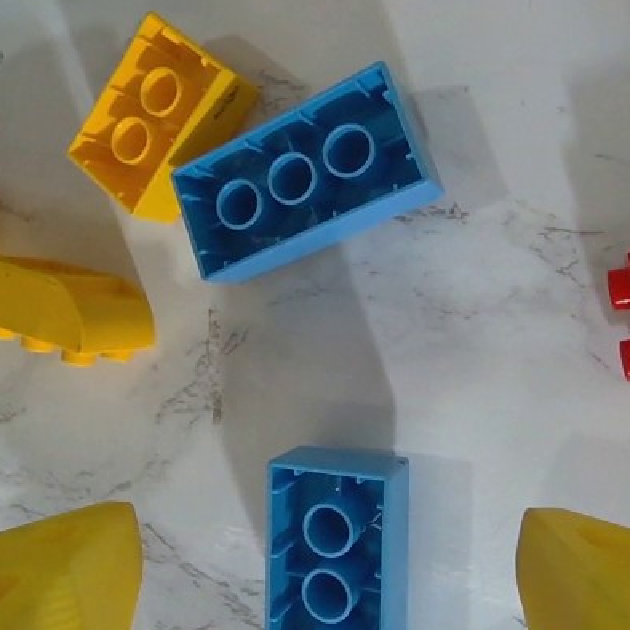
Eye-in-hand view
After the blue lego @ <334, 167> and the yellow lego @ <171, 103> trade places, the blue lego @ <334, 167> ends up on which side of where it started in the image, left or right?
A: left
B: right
A: left
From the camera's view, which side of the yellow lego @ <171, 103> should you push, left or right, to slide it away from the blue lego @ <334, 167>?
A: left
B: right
B: right
